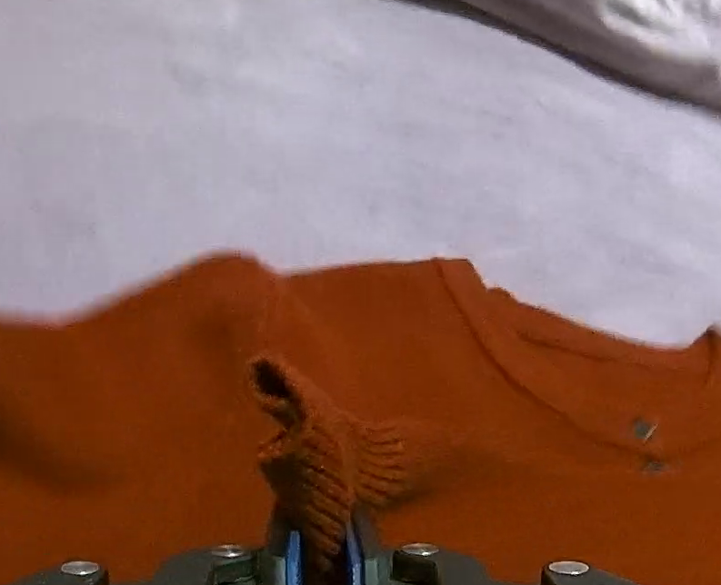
The range from the camera to the lilac bed sheet at column 133, row 120 is 36 centimeters.
Measured point to point, the spot at column 80, row 550 and the lilac bed sheet at column 133, row 120 are 26 centimeters apart.
Looking at the spot at column 155, row 539 and the spot at column 129, row 11, the camera sits closer to the spot at column 155, row 539.
In the comparison between the spot at column 80, row 550 and the spot at column 169, row 285, the closer to the camera is the spot at column 80, row 550.
The camera is separated from the spot at column 546, row 361 by 30 centimeters.
The estimated depth of the spot at column 61, row 502 from the camera is 20 centimeters.
The depth of the spot at column 602, row 247 is 40 centimeters.
